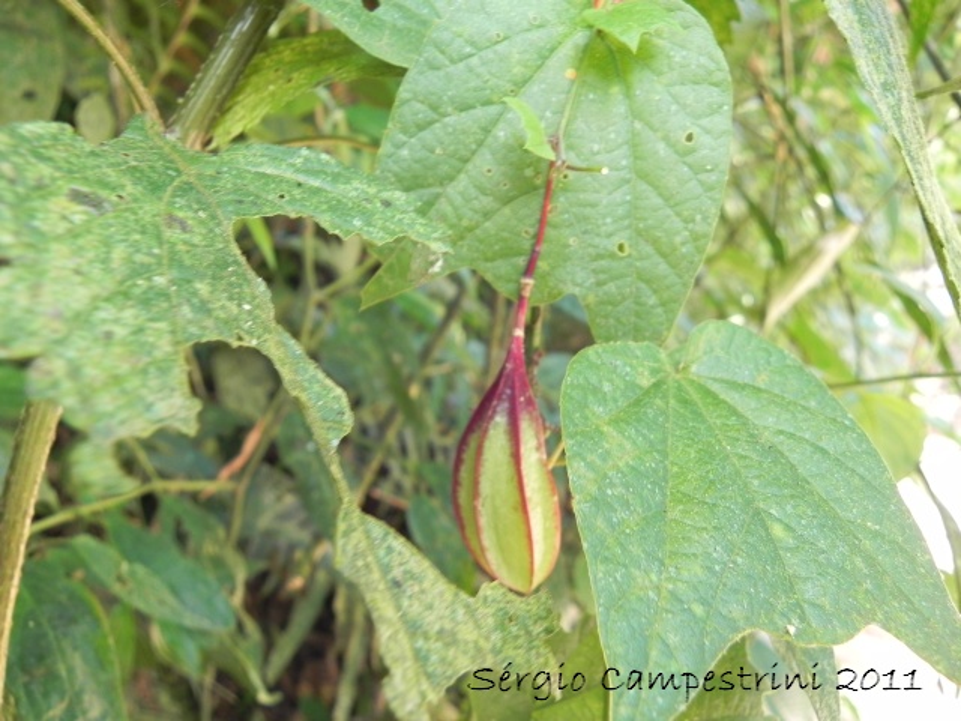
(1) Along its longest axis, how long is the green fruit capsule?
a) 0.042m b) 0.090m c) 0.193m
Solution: a)
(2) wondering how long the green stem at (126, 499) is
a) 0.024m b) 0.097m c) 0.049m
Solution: c)
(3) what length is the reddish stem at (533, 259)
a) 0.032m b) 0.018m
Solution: a)
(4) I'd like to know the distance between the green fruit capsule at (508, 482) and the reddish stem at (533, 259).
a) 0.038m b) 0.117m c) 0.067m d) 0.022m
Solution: a)
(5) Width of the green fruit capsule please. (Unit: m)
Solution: 0.017m
